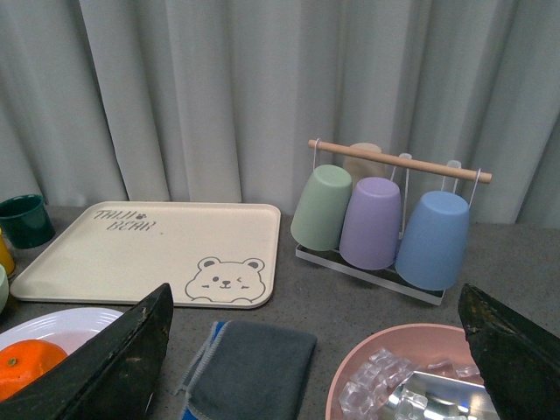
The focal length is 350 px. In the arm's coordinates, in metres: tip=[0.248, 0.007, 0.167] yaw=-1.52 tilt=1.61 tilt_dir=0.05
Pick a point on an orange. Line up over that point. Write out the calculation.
Orange: at (28, 359)
Going straight down, the gripper lands: below the image
Gap right in the image ≈ -0.265 m
Gap up in the image ≈ 0.159 m
Image right, in the arm's axes = (cos(yaw), sin(yaw)) = (cos(-1.52), sin(-1.52)) = (0.051, -0.999)
Image up, in the arm's axes = (-sin(yaw), cos(yaw)) = (0.999, 0.051)
Move = gap right · image right + gap up · image up = -0.265 · (0.051, -0.999) + 0.159 · (0.999, 0.051) = (0.145, 0.273) m
Target = tip + move = (0.248, 0.007) + (0.145, 0.273) = (0.393, 0.280) m
Distance to move = √(0.145² + 0.273²) = 0.309 m
Already lined up (within 0.02 m)? 0.309 ≥ 0.02, so no
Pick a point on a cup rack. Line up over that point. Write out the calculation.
Cup rack: at (388, 277)
Going straight down, the gripper lands: below the image
Gap right in the image ≈ 0.141 m
Gap up in the image ≈ 0.324 m
Image right, in the arm's axes = (cos(yaw), sin(yaw)) = (cos(-1.52), sin(-1.52)) = (0.051, -0.999)
Image up, in the arm's axes = (-sin(yaw), cos(yaw)) = (0.999, 0.051)
Move = gap right · image right + gap up · image up = 0.141 · (0.051, -0.999) + 0.324 · (0.999, 0.051) = (0.331, -0.124) m
Target = tip + move = (0.248, 0.007) + (0.331, -0.124) = (0.579, -0.117) m
Distance to move = √(0.331² + (-0.124)²) = 0.353 m
Already lined up (within 0.02 m)? 0.353 ≥ 0.02, so no
